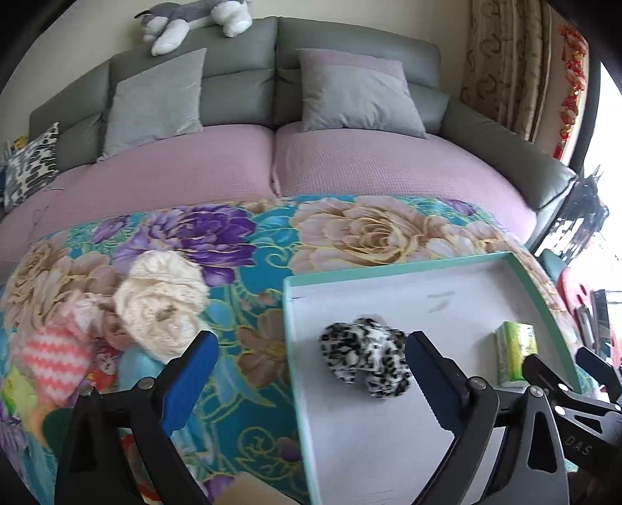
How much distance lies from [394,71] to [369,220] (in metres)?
0.742

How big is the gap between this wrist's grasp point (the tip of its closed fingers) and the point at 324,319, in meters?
0.078

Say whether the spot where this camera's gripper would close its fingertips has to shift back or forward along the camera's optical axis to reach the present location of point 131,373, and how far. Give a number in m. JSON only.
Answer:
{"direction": "back", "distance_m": 0.021}

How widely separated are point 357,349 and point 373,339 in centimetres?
1.2

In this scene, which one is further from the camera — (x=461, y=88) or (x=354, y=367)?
(x=461, y=88)

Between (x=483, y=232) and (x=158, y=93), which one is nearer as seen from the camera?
(x=483, y=232)

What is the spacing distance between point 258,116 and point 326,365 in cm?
85.9

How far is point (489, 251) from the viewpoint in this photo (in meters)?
0.279

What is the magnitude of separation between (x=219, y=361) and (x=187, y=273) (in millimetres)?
89

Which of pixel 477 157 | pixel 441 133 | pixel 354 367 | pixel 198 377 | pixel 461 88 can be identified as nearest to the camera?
pixel 198 377

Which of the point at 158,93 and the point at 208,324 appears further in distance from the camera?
the point at 158,93

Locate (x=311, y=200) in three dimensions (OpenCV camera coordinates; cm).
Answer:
(0.2, -9.8, 34.0)

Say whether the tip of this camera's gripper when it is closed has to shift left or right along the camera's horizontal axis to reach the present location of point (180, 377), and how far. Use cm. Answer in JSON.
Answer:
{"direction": "left", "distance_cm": 4.7}

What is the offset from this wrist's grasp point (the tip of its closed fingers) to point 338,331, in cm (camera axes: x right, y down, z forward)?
(2.1, 1.1, 3.6)

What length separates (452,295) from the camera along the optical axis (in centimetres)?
22.2

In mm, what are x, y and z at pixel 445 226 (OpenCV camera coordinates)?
(203, -61, 313)

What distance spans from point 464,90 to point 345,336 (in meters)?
1.713

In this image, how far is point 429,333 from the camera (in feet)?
0.638

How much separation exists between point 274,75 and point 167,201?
71.1cm

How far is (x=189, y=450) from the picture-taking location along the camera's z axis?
12.0 centimetres

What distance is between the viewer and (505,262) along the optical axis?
9.37 inches

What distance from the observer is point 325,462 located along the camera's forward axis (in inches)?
5.03

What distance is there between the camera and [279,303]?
22.0 cm

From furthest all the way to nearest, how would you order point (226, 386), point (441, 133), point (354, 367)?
1. point (441, 133)
2. point (226, 386)
3. point (354, 367)

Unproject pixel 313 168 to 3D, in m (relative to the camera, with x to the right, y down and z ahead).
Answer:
(0.008, -0.194, 0.440)

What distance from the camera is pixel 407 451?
0.422 ft

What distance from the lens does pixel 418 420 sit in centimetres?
14.5
